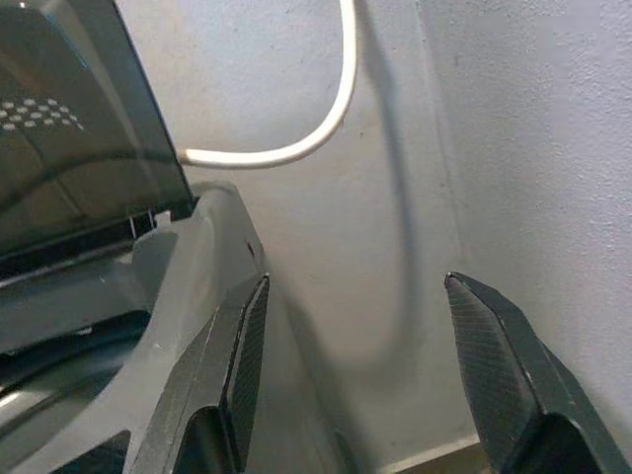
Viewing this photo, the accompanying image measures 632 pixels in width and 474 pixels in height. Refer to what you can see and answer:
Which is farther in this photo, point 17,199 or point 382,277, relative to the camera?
point 382,277

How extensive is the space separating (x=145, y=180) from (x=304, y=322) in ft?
1.29

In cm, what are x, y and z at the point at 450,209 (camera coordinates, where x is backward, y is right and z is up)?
(-64.1, 21.8, 3.6)

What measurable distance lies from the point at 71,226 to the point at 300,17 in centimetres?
39.2

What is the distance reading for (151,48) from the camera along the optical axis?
529mm

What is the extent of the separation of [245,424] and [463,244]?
61.0 centimetres

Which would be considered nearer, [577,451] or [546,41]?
[577,451]

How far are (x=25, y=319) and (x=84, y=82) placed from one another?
10.04 inches

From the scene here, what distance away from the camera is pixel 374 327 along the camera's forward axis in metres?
0.71

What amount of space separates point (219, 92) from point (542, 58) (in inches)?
15.56

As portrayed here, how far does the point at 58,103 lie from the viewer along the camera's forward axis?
1.234 feet

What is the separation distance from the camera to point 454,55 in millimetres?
505

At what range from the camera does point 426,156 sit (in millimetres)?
624

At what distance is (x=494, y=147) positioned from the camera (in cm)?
47.8

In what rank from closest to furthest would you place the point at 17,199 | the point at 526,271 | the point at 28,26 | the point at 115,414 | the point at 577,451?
the point at 577,451
the point at 115,414
the point at 28,26
the point at 17,199
the point at 526,271

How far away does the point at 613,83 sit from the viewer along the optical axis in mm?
305

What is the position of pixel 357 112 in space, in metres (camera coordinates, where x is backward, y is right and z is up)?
(-0.592, 0.064, 0.178)

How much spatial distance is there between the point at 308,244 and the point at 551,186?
35.5cm

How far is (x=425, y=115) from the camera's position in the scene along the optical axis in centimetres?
60.3

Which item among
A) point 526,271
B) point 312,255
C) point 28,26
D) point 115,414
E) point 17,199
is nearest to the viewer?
point 115,414

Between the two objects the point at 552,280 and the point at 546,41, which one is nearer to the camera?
the point at 546,41

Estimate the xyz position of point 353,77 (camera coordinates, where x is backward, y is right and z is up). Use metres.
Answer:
(-0.455, 0.043, 0.176)

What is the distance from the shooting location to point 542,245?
0.44m
